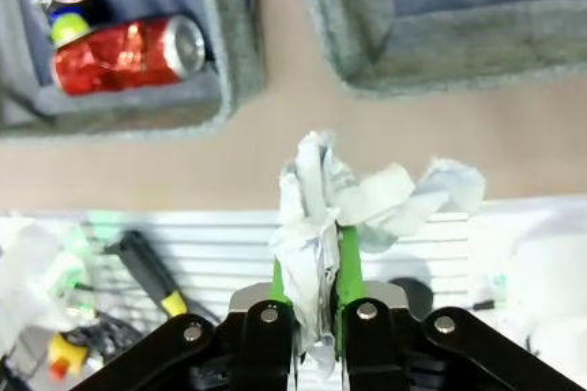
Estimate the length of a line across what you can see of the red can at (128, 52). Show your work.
Real span ≈ 5.3 cm
Edge pixels: (125, 23), (132, 87)
Span in pixels = √((132 − 125)² + (87 − 23)²) = 64 px
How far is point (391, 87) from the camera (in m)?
0.304
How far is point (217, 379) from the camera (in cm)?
10.8
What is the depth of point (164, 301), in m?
0.735
